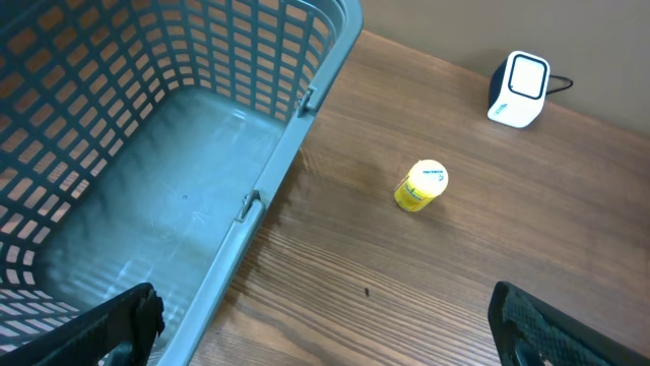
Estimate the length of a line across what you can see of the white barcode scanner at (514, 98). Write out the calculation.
True size ≈ 14.2 cm
Edge pixels: (507, 124), (529, 54)
Size in pixels = √((529 − 507)² + (124 − 54)²) = 73 px
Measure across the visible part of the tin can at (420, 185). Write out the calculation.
True size ≈ 5.2 cm
Edge pixels: (408, 173), (433, 198)
Size in pixels = √((433 − 408)² + (198 − 173)²) = 35 px
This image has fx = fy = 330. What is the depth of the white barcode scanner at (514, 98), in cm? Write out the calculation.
Depth = focal length × true size ÷ size in pixels = 330 × 14.2 ÷ 73 = 64.2 cm
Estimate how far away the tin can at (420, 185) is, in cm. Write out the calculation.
Depth = focal length × true size ÷ size in pixels = 330 × 5.2 ÷ 35 = 49.0 cm
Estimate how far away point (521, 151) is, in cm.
65.6
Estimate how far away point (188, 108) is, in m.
0.535
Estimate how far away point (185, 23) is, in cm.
44.6
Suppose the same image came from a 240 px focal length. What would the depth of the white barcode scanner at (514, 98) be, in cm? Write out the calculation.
Depth = focal length × true size ÷ size in pixels = 240 × 14.2 ÷ 73 = 46.7 cm
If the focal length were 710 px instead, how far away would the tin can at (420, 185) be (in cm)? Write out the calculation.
Depth = focal length × true size ÷ size in pixels = 710 × 5.2 ÷ 35 = 105.5 cm
